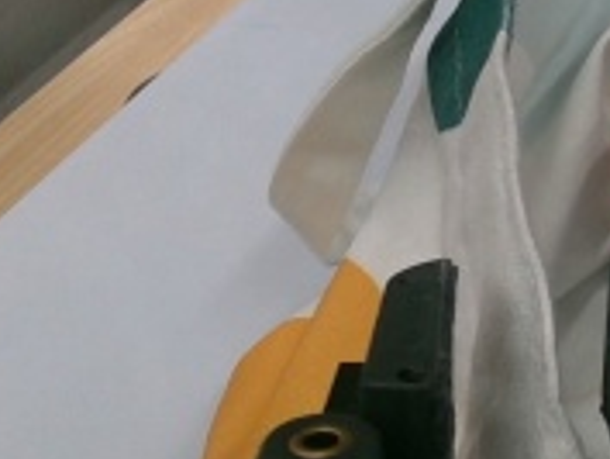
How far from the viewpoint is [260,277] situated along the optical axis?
31.1 cm

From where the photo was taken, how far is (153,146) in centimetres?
38.4

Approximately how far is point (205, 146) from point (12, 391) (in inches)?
5.28

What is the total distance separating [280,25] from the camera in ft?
1.34

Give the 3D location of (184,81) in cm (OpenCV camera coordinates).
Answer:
(-5.9, -7.5, 40.8)

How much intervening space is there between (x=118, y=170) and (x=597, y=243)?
236 millimetres

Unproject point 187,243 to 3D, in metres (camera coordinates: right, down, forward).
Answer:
(-0.048, 0.007, 0.337)

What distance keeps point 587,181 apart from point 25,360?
235 millimetres

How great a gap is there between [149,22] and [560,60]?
31.1cm

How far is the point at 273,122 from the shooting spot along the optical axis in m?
0.36

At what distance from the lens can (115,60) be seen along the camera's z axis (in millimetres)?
478

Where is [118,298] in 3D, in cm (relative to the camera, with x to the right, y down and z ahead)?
(-7.5, 2.9, 33.2)

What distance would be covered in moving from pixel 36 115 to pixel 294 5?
0.540 feet

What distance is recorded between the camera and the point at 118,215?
36.3 cm

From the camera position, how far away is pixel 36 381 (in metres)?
0.32

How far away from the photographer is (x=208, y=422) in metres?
0.28

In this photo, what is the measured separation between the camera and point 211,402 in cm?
28.4
